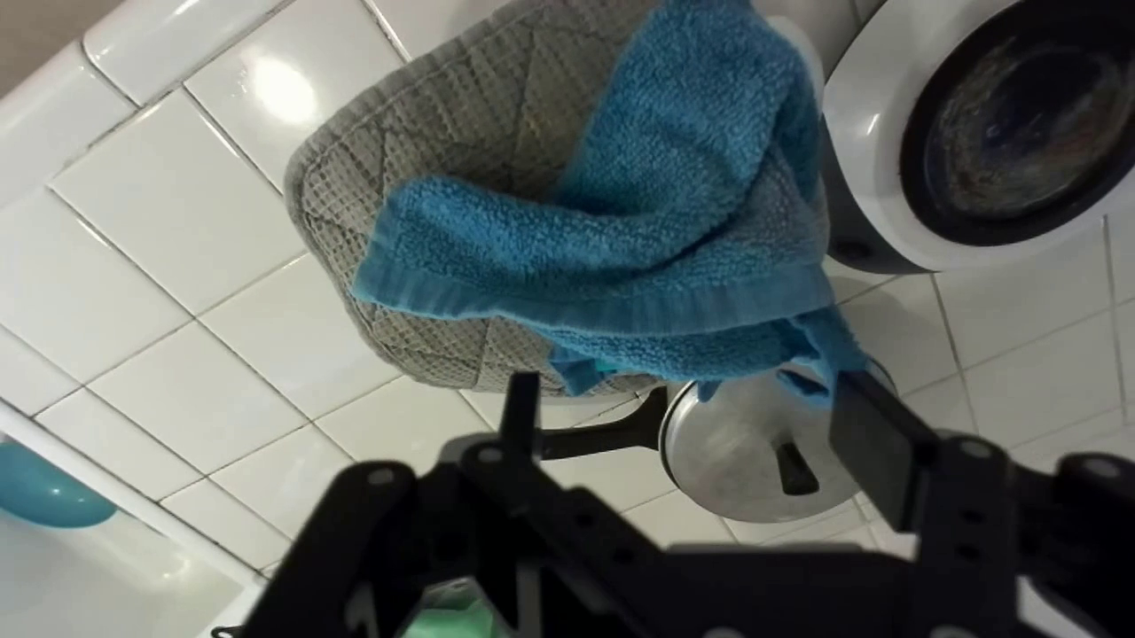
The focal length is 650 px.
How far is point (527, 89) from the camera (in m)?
0.231
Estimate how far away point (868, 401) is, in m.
0.144
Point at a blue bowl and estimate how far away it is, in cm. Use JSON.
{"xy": [45, 497], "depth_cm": 75.9}
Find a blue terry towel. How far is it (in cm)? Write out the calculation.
Position in the image: (656, 268)
Endpoints: (383, 208), (821, 186)
Span in pixels = √((821 - 383)² + (208 - 186)²) = 439 px
True span ≈ 14.9 cm
Distance from the camera = focal length · true span / span in pixels = 650 · 14.9 / 439 = 22.1 cm
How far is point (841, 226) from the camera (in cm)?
38.8
